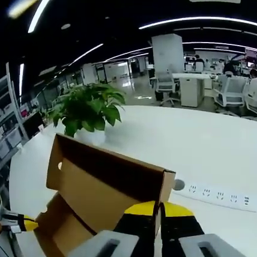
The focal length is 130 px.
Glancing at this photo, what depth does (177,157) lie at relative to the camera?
42.0 centimetres

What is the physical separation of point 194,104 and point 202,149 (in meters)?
2.628

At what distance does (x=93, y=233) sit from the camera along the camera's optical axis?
239mm

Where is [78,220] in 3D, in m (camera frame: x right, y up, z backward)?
(-0.166, -0.254, -0.283)

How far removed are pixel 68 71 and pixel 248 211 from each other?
6.898 meters

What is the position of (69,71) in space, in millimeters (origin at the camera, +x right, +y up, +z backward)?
(-3054, 2819, -5348)

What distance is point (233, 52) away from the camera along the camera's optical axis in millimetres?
3533

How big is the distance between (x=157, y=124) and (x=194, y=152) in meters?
0.291

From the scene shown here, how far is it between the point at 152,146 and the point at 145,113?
401mm

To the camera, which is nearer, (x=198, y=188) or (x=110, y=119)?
(x=198, y=188)

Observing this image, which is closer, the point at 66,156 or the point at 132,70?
the point at 66,156

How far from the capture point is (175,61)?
429.3 cm

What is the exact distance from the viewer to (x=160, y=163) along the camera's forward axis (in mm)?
415

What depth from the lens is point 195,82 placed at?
2392mm

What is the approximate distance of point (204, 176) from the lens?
310 mm

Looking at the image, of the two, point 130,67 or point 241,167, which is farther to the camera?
point 130,67

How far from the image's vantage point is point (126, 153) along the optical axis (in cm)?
51.6

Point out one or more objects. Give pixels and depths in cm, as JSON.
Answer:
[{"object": "white power strip", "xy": [217, 196], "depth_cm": 23.8}, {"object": "lid", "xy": [106, 180], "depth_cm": 19.3}]
